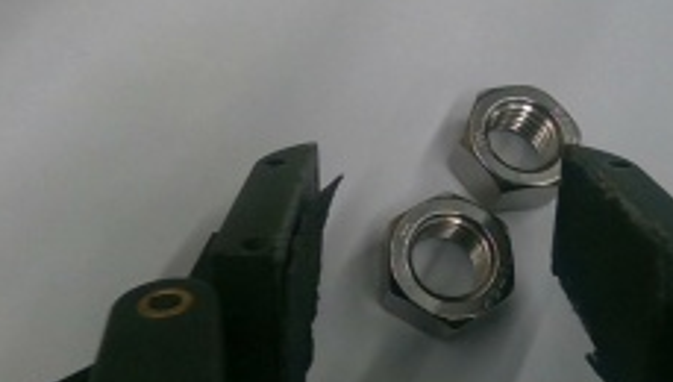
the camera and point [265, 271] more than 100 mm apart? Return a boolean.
false
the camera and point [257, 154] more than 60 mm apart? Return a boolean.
true
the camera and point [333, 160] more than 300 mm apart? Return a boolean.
false
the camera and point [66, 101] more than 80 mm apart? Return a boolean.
true
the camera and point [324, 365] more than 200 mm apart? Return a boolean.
false
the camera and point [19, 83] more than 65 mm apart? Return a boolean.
true
